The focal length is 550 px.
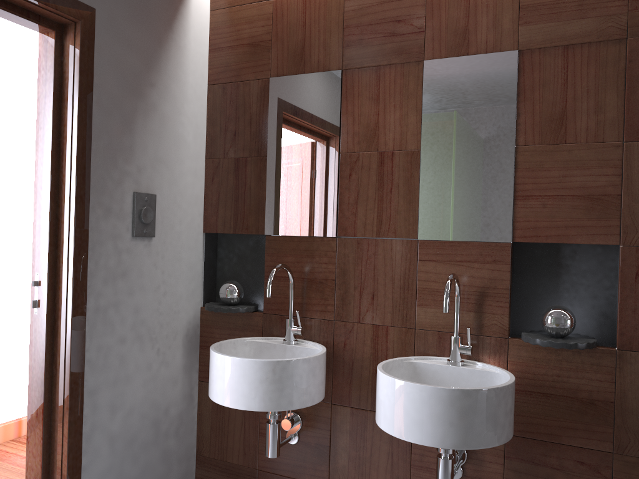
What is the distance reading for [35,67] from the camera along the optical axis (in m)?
3.39

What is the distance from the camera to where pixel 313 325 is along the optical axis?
2.14 meters

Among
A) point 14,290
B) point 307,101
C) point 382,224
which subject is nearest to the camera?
point 382,224

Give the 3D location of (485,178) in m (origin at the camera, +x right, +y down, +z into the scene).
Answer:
(0.56, -0.20, 1.86)

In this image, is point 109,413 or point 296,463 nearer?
point 109,413

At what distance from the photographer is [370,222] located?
2.04 metres

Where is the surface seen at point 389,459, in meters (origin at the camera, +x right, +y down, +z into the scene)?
(0.25, 0.80, 2.00)

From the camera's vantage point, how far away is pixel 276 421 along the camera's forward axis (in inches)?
79.6

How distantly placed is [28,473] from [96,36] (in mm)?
1462

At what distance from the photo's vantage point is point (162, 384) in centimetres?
218

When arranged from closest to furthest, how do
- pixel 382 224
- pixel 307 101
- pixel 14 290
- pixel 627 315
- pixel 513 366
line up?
pixel 627 315 < pixel 513 366 < pixel 382 224 < pixel 307 101 < pixel 14 290

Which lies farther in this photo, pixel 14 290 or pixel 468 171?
pixel 14 290

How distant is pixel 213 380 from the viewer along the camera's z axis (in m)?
1.88

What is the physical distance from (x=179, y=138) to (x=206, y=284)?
633mm

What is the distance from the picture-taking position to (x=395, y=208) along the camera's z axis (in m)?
2.00

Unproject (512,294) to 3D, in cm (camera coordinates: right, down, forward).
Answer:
(68, 19, 194)

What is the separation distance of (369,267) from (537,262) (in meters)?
0.58

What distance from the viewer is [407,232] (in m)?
1.98

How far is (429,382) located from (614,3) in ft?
4.38

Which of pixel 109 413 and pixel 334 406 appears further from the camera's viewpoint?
pixel 334 406

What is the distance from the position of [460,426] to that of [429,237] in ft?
2.23

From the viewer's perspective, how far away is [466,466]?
1.89m

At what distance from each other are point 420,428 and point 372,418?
1.72ft
